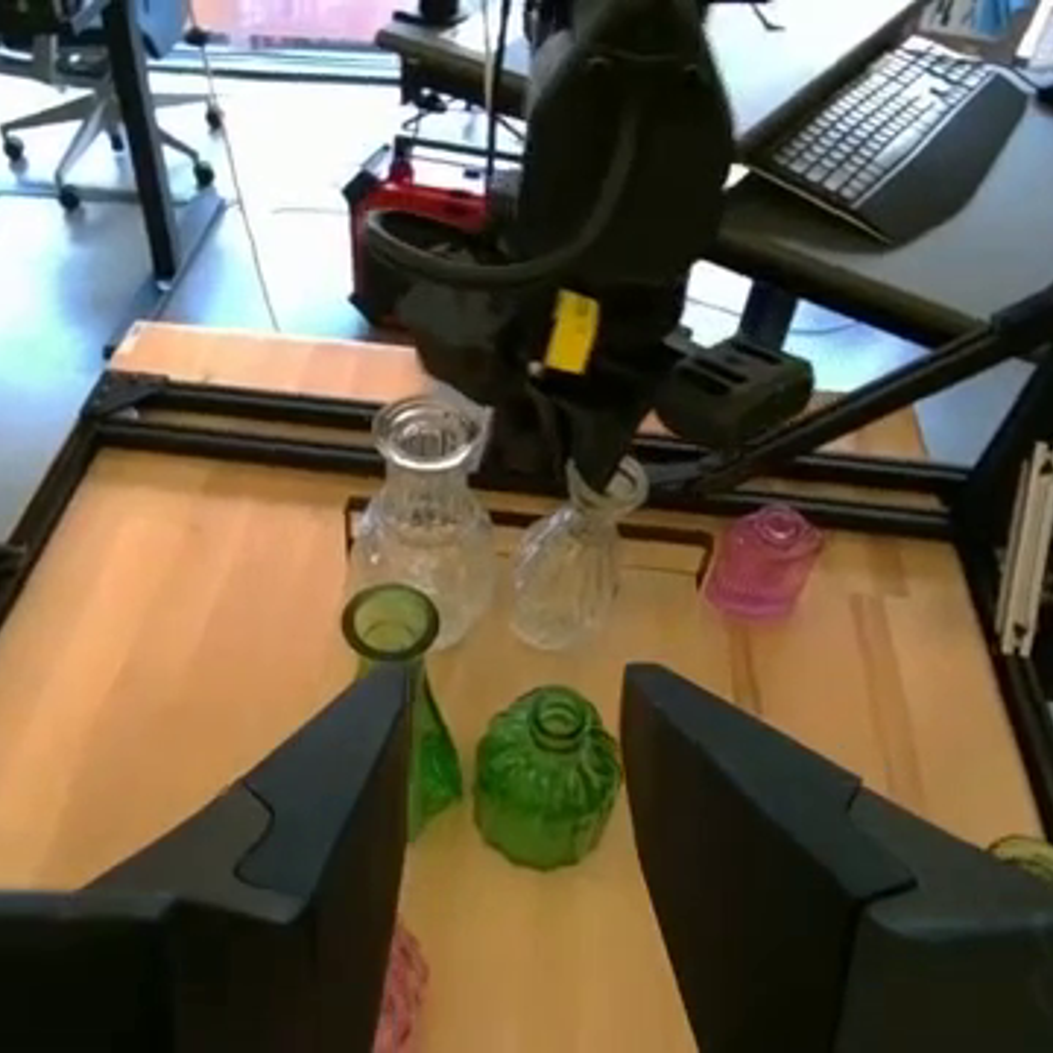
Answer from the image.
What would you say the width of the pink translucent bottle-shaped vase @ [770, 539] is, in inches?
Approx. 2.4 inches.
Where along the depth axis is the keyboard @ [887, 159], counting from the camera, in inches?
Approx. 38.4 inches.
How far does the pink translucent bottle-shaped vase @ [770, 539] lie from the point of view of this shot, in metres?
Approx. 0.657 metres.
